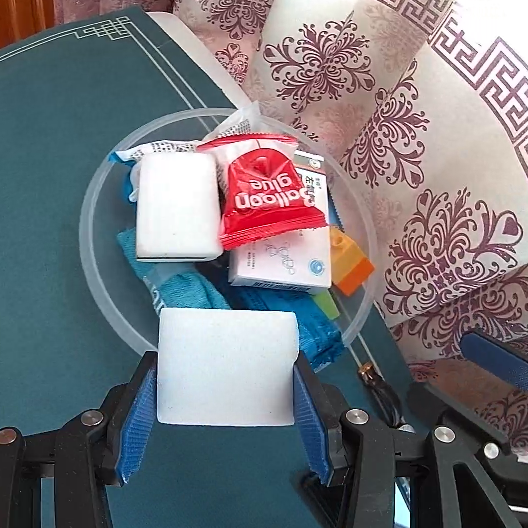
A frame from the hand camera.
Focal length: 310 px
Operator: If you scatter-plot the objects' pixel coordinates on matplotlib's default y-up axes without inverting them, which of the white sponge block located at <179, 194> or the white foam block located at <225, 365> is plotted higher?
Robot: the white foam block
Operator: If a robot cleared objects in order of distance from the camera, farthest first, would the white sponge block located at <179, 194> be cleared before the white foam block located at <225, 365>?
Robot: yes
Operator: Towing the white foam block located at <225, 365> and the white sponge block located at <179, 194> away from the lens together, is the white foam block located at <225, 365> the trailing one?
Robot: yes
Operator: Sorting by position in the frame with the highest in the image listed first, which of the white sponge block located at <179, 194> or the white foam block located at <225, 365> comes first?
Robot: the white sponge block
